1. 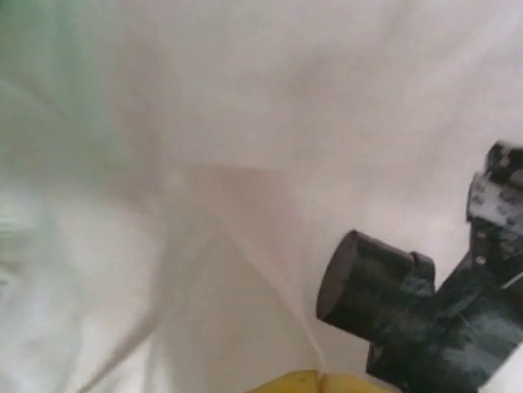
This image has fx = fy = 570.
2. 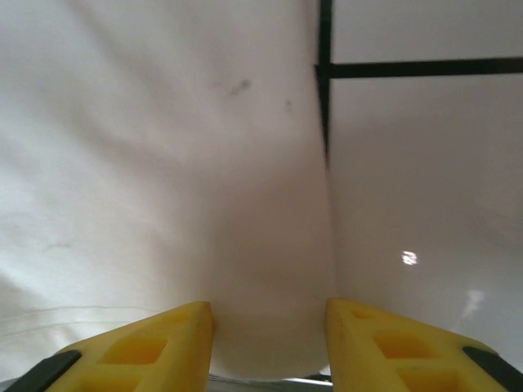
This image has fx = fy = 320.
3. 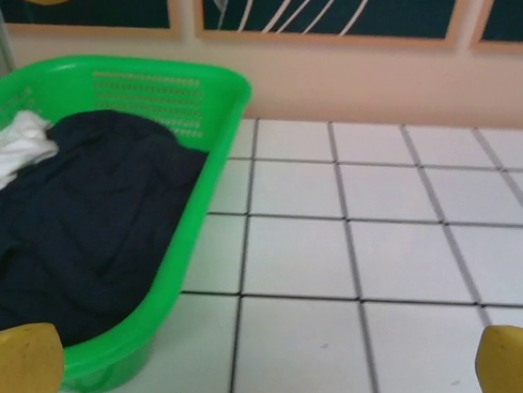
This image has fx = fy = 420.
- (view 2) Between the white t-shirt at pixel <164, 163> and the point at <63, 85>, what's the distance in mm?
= 40
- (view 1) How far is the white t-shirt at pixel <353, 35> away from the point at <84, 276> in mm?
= 142
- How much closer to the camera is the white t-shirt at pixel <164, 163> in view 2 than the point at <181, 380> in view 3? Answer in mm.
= 194
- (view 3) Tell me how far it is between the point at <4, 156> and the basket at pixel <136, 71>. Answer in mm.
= 185
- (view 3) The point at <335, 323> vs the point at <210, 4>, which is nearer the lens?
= point at <335, 323>
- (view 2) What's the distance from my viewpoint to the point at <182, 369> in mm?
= 65
